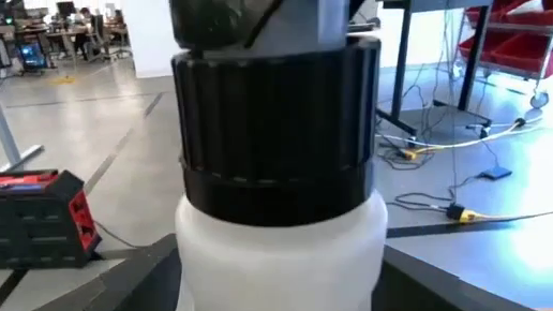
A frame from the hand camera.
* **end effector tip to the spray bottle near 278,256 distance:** 2 inches
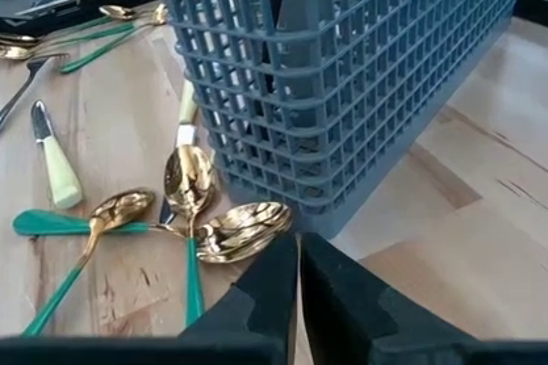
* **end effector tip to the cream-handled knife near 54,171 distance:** 11 inches
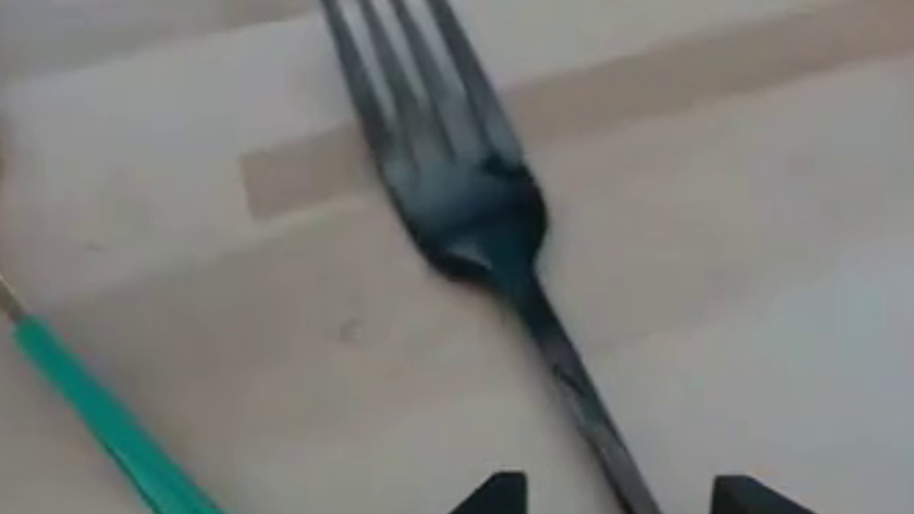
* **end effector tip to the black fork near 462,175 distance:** 3 inches
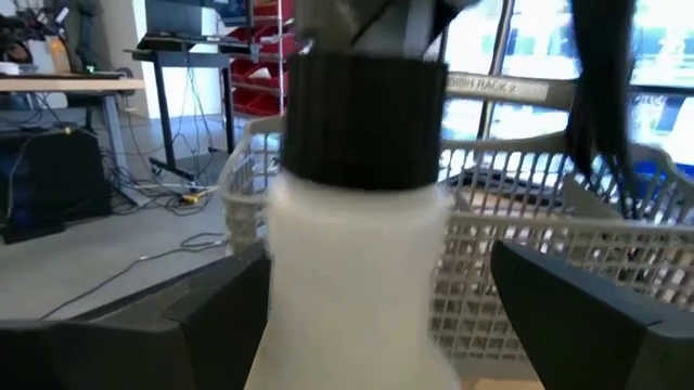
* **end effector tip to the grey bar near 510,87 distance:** 8 inches
